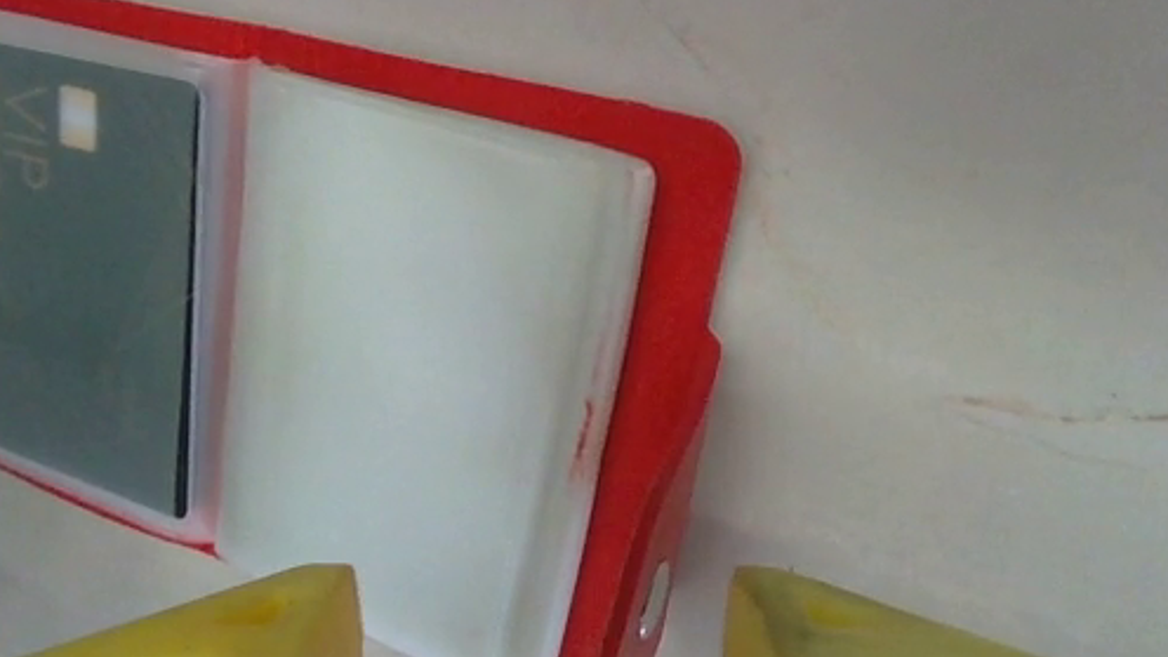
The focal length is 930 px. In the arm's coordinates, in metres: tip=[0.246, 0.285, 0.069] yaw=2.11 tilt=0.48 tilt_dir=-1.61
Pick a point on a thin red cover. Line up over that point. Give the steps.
Thin red cover: at (646, 474)
Going straight down, the gripper lands at: (675, 440)
Error right in the image: about -0.004 m
Error up in the image: about -0.006 m
Image right, in the arm's axes = (cos(yaw), sin(yaw)) = (cos(2.11), sin(2.11)) = (-0.513, 0.858)
Image up, in the arm's axes = (-sin(yaw), cos(yaw)) = (-0.858, -0.513)
Move = error right * image right + error up * image up = -0.004 * (-0.513, 0.858) + (-0.006) * (-0.858, -0.513) = (0.007, 0.000) m
New position = tip + move = (0.246, 0.285) + (0.007, 0.000) = (0.253, 0.285) m
Distance to move = sqrt(0.007^2 + 0.000^2) = 0.007 m
Already lined up (within 0.02 m)? 0.007 < 0.02, so yes
